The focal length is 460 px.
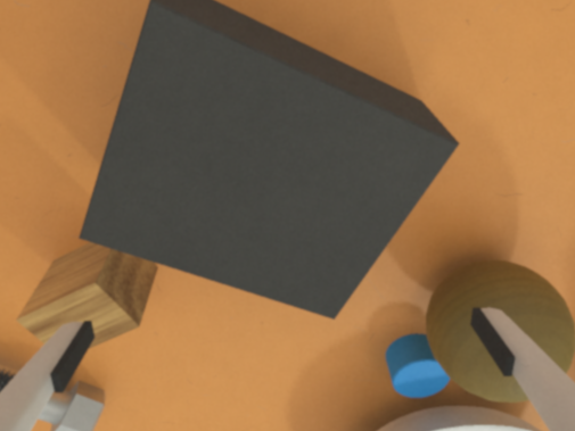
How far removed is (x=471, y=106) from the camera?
21.1cm

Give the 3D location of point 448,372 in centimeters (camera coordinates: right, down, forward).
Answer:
(8.2, 7.9, 23.4)

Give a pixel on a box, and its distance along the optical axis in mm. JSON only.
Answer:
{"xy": [257, 157], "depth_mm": 166}

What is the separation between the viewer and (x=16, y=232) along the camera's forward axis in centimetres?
23.9

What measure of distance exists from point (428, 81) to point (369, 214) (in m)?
0.071

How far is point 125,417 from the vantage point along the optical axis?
328 mm

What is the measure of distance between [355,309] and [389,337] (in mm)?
34

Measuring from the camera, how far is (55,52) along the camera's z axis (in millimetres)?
191

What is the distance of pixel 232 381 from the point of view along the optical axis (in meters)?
0.311

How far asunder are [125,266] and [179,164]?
8.6 cm

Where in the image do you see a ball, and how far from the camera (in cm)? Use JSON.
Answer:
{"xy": [517, 303], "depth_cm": 21.1}

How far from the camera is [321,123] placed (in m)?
0.160

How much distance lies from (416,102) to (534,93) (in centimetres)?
6.1

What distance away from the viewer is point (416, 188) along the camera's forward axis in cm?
17.6

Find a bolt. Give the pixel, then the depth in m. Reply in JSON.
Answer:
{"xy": [59, 411], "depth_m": 0.285}

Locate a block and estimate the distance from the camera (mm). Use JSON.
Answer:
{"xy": [90, 293], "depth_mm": 206}

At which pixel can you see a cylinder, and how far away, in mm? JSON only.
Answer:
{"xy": [415, 366], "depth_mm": 277}

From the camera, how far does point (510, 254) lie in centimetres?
26.0

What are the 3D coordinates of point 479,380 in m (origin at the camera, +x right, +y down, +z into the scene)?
(0.091, 0.077, 0.218)
